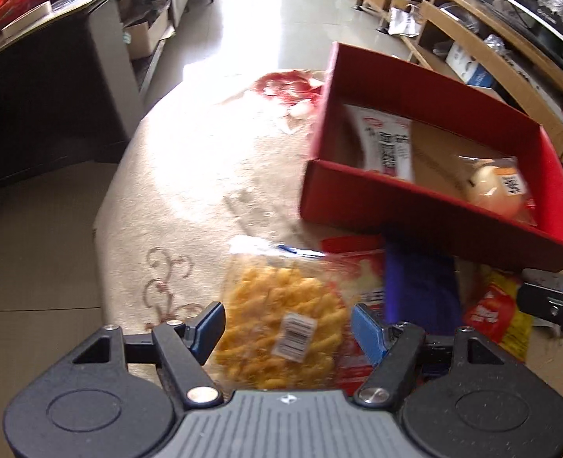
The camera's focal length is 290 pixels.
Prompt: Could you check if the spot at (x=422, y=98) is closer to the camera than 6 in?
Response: No.

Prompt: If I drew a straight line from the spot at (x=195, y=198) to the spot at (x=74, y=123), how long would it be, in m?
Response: 0.327 m

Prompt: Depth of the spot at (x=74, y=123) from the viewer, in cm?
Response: Its depth is about 35.9 cm.

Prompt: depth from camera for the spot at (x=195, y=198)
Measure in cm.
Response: Estimated at 23.2 cm.

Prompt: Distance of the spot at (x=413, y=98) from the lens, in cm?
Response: Roughly 27.9 cm.

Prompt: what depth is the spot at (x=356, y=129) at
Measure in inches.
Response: Around 9.7 in.

